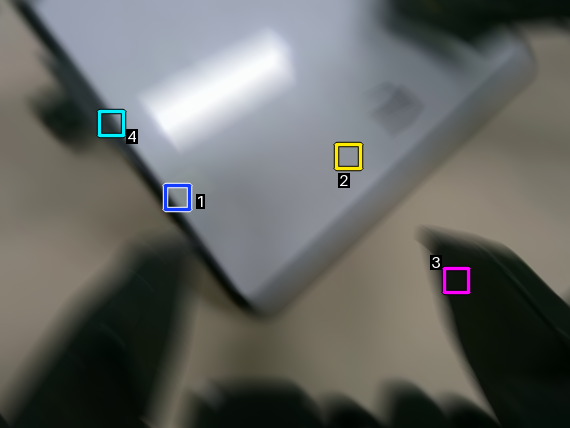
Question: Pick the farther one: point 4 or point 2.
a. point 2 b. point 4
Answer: a. point 2

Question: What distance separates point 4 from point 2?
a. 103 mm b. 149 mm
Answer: a. 103 mm

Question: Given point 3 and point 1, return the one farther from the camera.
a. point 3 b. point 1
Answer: b. point 1

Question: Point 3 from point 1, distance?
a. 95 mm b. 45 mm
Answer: a. 95 mm

